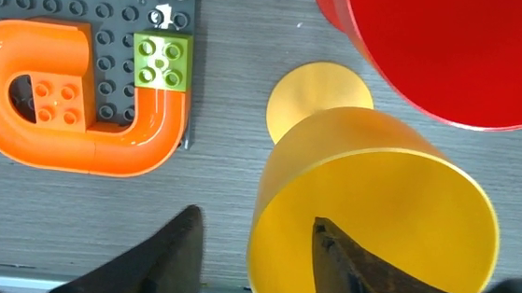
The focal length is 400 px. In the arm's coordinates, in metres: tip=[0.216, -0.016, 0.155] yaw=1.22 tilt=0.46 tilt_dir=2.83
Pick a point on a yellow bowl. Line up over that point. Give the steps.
Yellow bowl: pixel (355, 172)
Going straight down, the gripper lands at: (257, 223)
Offset right in the picture ≈ 0.047 m
Offset up in the picture ≈ -0.002 m
Picture right, in the arm's axes = (cos(yaw), sin(yaw)) = (cos(1.22), sin(1.22)) = (0.344, 0.939)
Picture up, in the arm's axes = (-sin(yaw), cos(yaw)) = (-0.939, 0.344)
Move = offset right × picture right + offset up × picture up = 0.047 × (0.344, 0.939) + (-0.002) × (-0.939, 0.344) = (0.018, 0.043) m
Target = tip + move = (0.216, -0.016) + (0.018, 0.043) = (0.234, 0.027) m
Length of the move = √(0.018² + 0.043²) = 0.047 m
Lined up already (within 0.02 m)? 0.047 ≥ 0.02, so no
